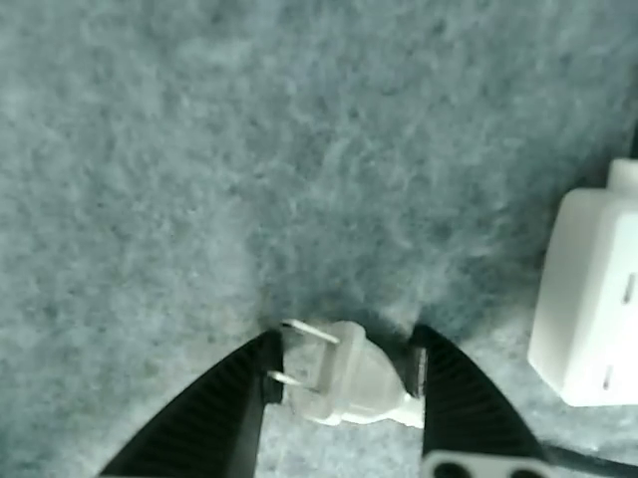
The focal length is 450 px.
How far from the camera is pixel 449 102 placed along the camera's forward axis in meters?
0.092

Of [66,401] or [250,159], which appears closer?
[250,159]

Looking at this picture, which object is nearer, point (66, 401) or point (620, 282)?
point (620, 282)

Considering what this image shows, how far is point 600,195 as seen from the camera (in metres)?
0.097

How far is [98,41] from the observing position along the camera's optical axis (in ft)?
0.282

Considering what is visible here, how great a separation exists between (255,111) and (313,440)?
0.091 metres

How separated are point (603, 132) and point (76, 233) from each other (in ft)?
0.386

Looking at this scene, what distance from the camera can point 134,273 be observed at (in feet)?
0.348

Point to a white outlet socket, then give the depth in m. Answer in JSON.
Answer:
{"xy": [590, 300], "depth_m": 0.095}

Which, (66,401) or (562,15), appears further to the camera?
(66,401)

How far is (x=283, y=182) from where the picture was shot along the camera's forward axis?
0.099 m

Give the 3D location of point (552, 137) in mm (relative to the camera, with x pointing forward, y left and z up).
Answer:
(96, -47, 22)

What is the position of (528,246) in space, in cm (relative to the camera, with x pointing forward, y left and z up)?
(10.7, -4.7, -0.2)

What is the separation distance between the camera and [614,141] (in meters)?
0.097

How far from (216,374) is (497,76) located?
8.4 centimetres

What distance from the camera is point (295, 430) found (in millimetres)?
126

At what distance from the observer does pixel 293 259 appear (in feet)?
0.347

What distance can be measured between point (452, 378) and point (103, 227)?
0.084 m

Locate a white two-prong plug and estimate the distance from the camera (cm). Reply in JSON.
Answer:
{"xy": [339, 380], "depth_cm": 10.6}
